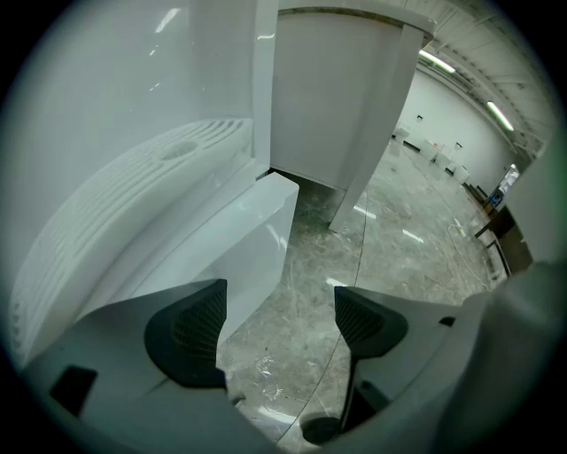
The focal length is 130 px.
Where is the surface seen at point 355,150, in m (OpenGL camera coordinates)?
(0.227, 0.232, -0.363)

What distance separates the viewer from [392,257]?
1.749 ft

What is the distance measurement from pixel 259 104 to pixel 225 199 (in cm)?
8.2

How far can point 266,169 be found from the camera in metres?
0.140

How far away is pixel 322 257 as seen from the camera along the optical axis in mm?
516

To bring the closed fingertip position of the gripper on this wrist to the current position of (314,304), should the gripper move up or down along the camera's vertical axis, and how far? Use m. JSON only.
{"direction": "down", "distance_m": 0.218}

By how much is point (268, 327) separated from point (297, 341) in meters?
0.097

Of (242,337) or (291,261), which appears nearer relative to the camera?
(242,337)

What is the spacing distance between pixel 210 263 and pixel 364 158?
45.7 cm

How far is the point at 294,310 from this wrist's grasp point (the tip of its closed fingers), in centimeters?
36.0

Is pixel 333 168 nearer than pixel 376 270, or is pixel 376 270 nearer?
pixel 333 168

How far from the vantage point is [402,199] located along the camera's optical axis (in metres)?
0.873

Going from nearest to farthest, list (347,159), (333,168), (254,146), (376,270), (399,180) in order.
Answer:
(254,146), (347,159), (333,168), (376,270), (399,180)

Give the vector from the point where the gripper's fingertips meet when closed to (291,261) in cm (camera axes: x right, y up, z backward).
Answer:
(2.2, -9.0, -38.9)

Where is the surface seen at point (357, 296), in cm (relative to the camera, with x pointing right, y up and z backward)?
(3.9, -3.9, -6.1)

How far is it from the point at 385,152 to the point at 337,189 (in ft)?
7.204

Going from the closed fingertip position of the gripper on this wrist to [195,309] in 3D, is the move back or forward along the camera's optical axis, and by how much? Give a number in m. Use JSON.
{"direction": "back", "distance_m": 0.061}

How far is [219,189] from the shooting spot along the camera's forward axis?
88 mm

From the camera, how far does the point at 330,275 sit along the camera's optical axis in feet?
1.547

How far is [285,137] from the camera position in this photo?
437 millimetres

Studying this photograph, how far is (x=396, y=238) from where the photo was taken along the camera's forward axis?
0.612 m

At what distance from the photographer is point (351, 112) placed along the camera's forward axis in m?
0.289

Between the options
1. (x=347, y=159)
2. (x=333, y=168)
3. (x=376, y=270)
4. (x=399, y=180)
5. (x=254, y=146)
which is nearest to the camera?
(x=254, y=146)

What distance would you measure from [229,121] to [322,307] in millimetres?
506

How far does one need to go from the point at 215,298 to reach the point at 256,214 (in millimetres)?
68

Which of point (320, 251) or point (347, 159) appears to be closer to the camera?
point (347, 159)

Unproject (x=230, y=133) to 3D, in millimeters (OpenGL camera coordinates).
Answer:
(-32, 54, -68)
